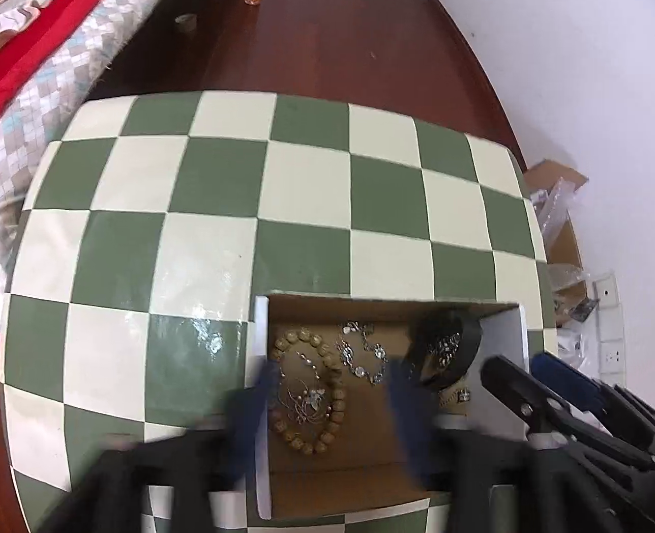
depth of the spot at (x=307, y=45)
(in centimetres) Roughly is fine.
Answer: 96cm
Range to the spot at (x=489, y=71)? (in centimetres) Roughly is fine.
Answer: 106cm
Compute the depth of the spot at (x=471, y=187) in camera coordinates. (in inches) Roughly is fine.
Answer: 12in
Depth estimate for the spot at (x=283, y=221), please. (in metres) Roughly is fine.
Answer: 0.24m
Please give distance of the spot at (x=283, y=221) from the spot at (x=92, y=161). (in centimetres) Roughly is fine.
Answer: 20cm
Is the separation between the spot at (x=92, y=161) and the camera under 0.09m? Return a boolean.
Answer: false
